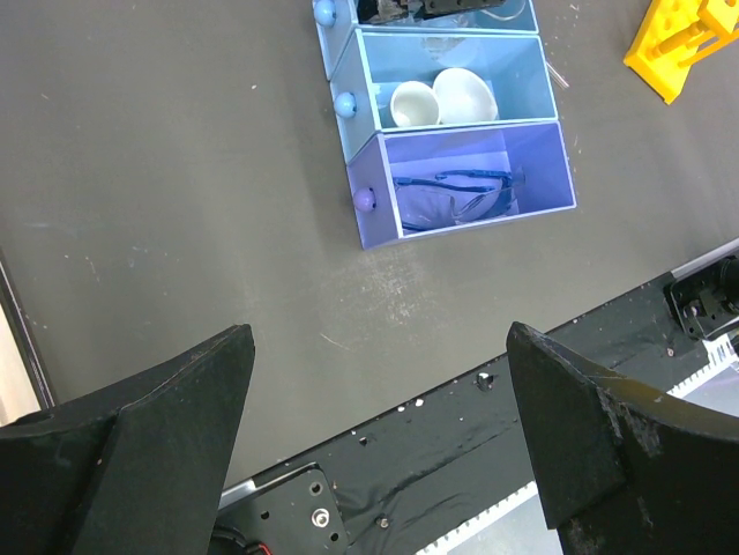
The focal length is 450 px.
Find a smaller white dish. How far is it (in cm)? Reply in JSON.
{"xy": [413, 103], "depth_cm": 37.2}
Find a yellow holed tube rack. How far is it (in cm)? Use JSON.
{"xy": [709, 22], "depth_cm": 43.8}
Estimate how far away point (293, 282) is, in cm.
35.7
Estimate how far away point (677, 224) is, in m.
0.516
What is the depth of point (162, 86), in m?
0.337
